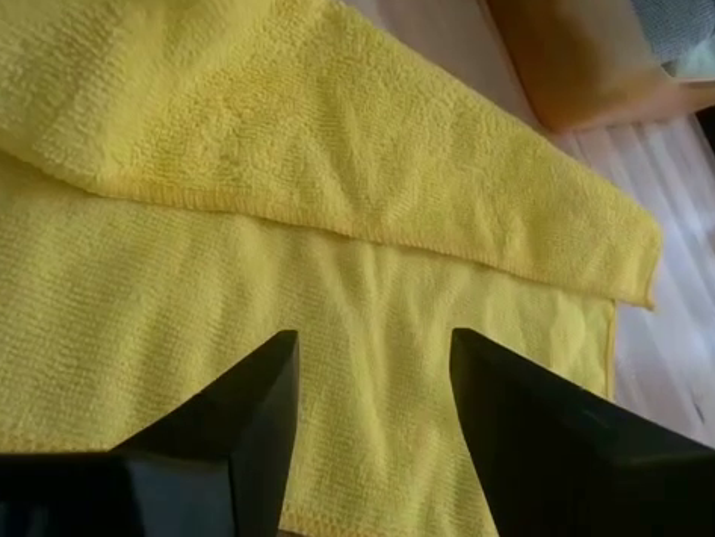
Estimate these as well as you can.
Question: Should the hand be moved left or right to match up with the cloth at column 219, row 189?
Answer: Left.

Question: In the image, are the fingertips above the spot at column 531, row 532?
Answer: Yes.

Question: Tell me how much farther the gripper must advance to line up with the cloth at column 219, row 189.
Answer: Approximately 6.2cm.

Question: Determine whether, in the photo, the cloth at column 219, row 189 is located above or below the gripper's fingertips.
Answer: Above.

